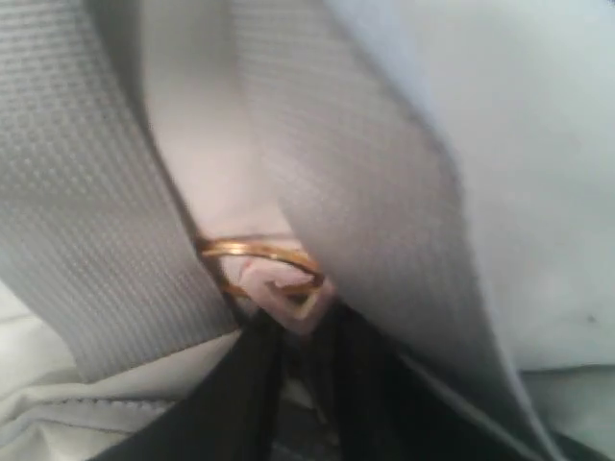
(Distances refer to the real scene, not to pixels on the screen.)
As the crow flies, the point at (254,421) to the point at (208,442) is 9 mm.
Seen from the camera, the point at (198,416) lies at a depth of 70 mm.
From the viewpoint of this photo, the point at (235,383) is 80 mm away.
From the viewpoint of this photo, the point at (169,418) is 69 mm away.
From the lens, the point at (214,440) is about 63 mm away.
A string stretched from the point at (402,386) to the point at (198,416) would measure 34 mm.
